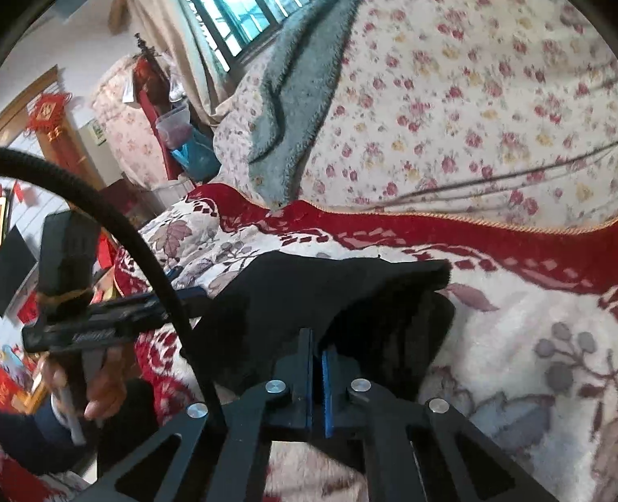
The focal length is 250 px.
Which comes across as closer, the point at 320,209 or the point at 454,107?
the point at 454,107

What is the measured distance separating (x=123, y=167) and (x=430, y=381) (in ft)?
6.656

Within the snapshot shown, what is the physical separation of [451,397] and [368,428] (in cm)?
12.3

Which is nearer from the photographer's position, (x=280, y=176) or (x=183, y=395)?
(x=183, y=395)

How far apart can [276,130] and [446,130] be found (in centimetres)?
42.5

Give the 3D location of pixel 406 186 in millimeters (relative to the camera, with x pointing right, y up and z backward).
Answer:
(165, 113, -396)

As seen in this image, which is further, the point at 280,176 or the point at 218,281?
the point at 280,176

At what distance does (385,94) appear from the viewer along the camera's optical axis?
1.328 feet

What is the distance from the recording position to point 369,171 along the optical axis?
45.0 cm

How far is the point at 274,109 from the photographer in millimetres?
588

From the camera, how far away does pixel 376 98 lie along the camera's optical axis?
0.419 m

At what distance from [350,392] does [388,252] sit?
0.264 meters

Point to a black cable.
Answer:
(106, 212)

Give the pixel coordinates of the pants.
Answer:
(308, 293)

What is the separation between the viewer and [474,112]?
0.292 metres

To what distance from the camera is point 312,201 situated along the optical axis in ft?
1.930

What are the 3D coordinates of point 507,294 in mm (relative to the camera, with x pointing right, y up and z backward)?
(194, -38, -184)

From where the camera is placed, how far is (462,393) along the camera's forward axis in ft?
0.430

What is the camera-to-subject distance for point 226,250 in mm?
488
